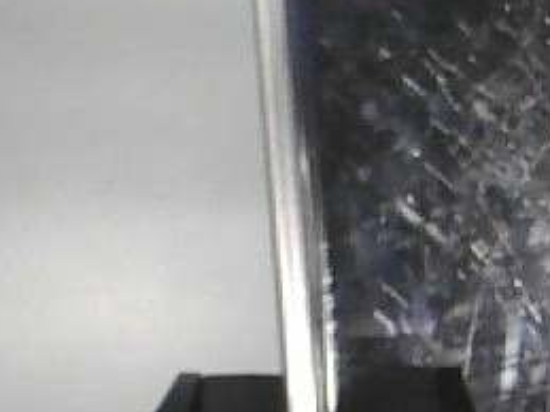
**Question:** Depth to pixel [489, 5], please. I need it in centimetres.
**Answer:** 17.6 cm

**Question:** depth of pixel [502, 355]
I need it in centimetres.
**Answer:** 16.0 cm

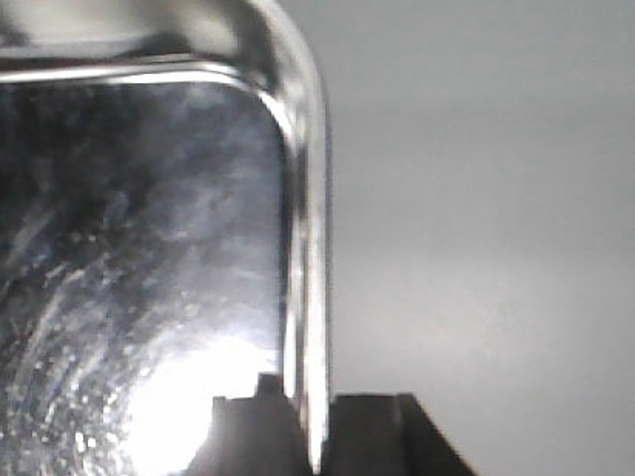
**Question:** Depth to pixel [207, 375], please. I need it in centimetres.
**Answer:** 18.7 cm

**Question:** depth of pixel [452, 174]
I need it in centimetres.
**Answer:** 135.8 cm

